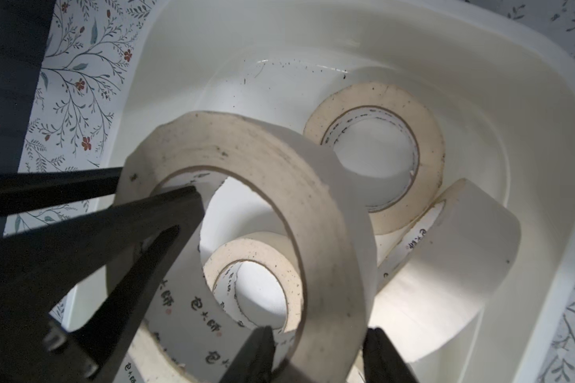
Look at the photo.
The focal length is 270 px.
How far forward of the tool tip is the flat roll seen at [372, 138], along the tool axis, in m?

0.183

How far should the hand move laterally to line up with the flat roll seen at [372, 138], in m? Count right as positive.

0.047

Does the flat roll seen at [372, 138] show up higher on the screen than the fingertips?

yes

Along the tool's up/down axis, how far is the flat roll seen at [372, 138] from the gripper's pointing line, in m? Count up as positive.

0.016

